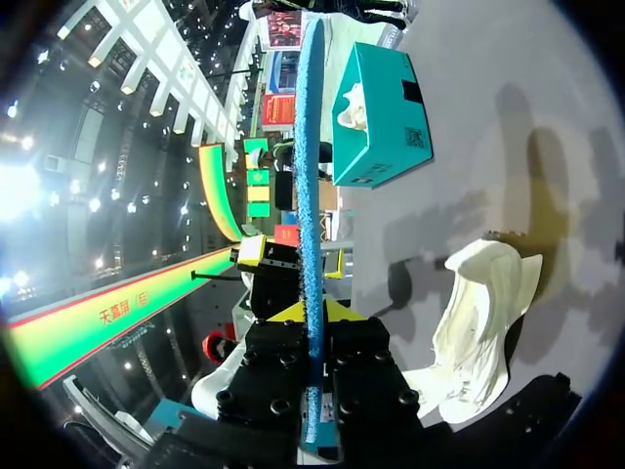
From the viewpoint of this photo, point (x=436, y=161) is 339 mm away.
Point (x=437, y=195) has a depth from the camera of 344 mm.
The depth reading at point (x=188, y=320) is 6223 mm.
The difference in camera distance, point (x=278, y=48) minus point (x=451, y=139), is 5119 mm.
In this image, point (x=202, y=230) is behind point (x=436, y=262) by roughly 6994 mm.
